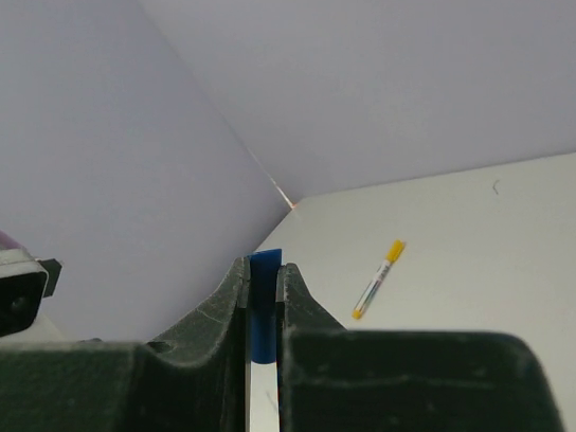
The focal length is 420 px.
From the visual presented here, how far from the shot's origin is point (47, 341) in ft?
0.762

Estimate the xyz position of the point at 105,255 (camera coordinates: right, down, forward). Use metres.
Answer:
(-0.338, 0.073, 0.766)

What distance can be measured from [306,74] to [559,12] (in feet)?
1.254

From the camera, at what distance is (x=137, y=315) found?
2.600 ft

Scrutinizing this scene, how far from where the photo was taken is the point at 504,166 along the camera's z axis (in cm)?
61.6

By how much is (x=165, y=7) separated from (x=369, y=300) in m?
0.680

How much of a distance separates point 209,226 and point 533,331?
26.06 inches

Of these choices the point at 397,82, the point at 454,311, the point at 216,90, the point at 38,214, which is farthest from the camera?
the point at 216,90

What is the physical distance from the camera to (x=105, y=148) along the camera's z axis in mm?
781

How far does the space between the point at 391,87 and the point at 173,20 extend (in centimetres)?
46.8

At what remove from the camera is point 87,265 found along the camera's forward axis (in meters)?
0.746

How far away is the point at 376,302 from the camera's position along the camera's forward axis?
1.765 feet

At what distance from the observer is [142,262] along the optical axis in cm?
80.7

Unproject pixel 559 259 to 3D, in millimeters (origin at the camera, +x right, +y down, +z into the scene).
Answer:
(280, 45, 425)

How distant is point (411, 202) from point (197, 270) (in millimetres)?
458

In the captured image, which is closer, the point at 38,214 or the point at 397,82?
the point at 397,82

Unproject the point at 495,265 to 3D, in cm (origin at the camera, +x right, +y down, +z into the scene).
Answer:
(23.5, 5.6, 47.0)

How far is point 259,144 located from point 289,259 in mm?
305

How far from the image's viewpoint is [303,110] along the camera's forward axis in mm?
797

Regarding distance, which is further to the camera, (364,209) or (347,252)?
(364,209)

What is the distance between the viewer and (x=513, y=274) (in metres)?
0.445

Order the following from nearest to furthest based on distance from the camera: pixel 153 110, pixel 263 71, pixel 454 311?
pixel 454 311 < pixel 263 71 < pixel 153 110

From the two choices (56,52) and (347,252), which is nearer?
(347,252)
